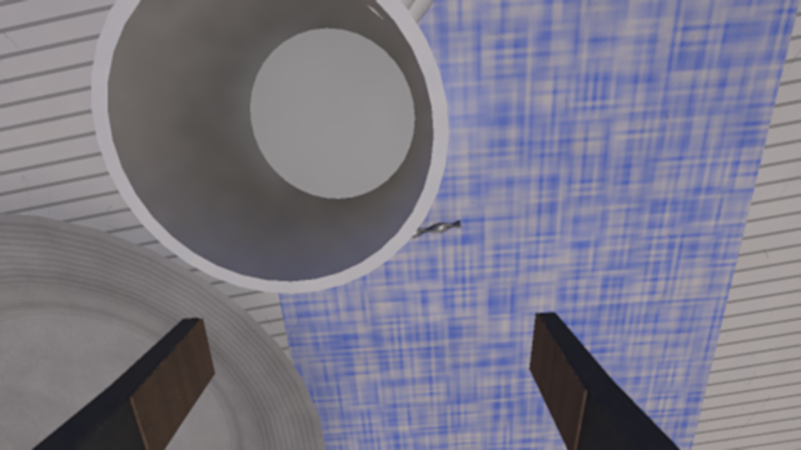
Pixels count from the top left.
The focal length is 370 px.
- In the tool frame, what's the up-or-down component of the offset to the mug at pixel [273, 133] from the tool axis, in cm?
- Up: 5.6 cm
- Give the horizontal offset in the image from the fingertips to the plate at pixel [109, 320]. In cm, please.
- Left: 12.5 cm
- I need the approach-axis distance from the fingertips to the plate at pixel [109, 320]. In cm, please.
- 5.5 cm
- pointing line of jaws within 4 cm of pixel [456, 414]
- No
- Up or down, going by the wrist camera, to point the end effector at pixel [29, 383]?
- Down
